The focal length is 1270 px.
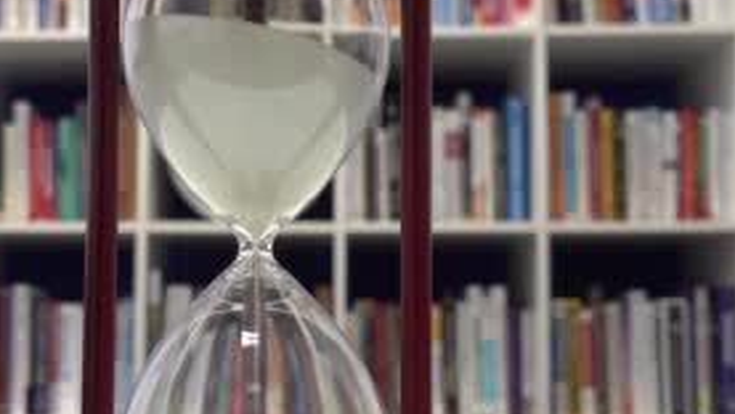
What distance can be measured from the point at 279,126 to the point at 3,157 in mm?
2312

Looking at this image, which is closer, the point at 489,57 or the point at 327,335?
the point at 327,335

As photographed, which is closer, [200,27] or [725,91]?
[200,27]

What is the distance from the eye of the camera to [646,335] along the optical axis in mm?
2686

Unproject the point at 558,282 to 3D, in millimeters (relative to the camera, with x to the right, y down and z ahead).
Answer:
(446, 179, 3026)

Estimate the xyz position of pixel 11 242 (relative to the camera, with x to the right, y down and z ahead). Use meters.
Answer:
(-0.83, 0.08, 2.88)

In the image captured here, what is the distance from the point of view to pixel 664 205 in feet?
8.93

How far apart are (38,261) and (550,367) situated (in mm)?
1235

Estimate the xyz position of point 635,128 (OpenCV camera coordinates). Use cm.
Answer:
(56, -16, 273)

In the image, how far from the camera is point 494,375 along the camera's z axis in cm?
265

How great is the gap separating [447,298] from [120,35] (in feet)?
7.53

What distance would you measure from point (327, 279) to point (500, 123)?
56 cm

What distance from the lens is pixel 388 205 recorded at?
264 centimetres

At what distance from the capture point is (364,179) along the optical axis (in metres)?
2.65

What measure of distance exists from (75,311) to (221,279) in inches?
86.9

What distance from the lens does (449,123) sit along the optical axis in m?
2.71

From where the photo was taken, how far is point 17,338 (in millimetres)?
2613

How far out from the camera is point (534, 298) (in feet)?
8.67

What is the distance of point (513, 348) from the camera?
105 inches

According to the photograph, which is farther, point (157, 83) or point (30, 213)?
point (30, 213)

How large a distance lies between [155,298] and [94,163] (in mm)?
2151
